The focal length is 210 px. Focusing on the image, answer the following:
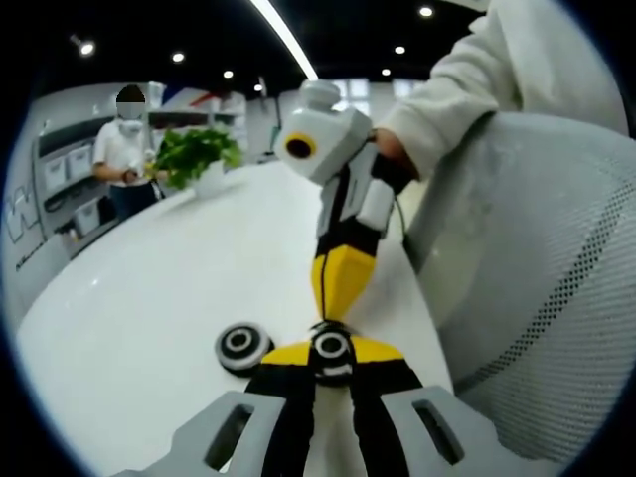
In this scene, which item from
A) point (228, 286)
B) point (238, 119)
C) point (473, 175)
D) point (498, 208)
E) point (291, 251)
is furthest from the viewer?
point (238, 119)

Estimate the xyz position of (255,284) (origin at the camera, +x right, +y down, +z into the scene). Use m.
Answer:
(-0.076, 0.045, 0.219)

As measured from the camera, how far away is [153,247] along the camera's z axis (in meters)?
0.34

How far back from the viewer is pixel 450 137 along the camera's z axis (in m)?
0.18

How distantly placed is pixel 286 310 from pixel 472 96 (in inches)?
11.80

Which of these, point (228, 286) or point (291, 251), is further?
point (291, 251)

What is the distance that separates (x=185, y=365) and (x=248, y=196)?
21.95 inches

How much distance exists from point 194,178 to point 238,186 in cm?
20.5

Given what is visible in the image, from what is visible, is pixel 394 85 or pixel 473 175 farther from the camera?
pixel 394 85

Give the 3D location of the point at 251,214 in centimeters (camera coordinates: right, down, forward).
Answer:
(-16.3, -6.5, 44.2)

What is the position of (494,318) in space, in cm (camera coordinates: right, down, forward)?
(12.6, 5.6, 11.4)

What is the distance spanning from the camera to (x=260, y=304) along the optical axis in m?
0.19

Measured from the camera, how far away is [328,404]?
0.336ft

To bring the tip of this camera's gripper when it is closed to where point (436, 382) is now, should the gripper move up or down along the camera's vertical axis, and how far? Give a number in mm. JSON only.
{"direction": "down", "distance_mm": 33}

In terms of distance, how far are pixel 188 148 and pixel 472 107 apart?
77.5cm

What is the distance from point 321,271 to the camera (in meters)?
0.15

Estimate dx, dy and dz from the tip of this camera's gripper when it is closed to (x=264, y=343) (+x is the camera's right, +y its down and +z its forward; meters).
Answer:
(-0.045, 0.010, 0.013)

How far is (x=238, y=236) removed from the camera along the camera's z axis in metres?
0.34

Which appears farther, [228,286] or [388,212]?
[228,286]

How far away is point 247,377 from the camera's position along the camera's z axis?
11.9 cm

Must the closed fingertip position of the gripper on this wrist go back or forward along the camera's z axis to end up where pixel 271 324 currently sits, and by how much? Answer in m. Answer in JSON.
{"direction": "forward", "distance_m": 0.052}

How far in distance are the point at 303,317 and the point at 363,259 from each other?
0.08 metres

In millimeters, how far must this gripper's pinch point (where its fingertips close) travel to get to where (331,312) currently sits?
21

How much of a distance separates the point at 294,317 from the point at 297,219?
0.771ft

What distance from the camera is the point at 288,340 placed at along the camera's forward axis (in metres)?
0.15

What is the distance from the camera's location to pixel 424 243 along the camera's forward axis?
23.3 cm

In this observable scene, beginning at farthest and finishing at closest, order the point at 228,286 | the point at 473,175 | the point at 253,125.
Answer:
the point at 253,125 → the point at 228,286 → the point at 473,175
